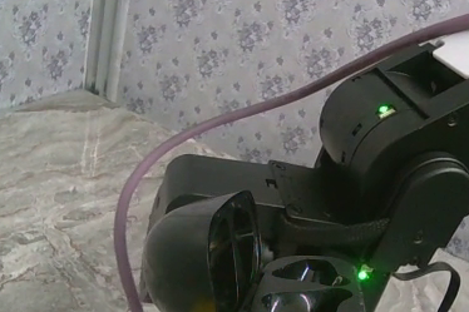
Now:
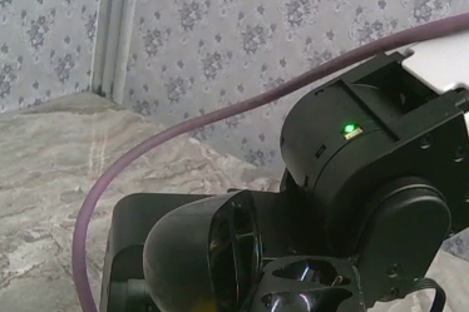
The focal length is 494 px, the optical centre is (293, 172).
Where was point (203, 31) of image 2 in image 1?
[199, 28]
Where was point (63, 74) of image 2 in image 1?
[55, 71]
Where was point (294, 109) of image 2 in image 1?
moved
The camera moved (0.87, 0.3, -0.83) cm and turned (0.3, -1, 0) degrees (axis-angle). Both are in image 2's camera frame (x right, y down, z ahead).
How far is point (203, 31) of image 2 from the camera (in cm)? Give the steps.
In image 1: (199, 28)
Lens distortion: small
Corrected for the turn = (199, 28) rotated by (-0.3, 1, 0) degrees = (208, 31)
Shift in x = 208 - 203 = 5 px, too small to triangulate
Depth by eye ≈ 79.7 cm
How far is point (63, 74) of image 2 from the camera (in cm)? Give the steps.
In image 1: (55, 71)
Lens distortion: small
Corrected for the turn = (55, 71) rotated by (-0.3, 1, 0) degrees = (66, 75)
Shift in x = 66 - 63 = 3 px, too small to triangulate
Depth by eye ≈ 79.4 cm
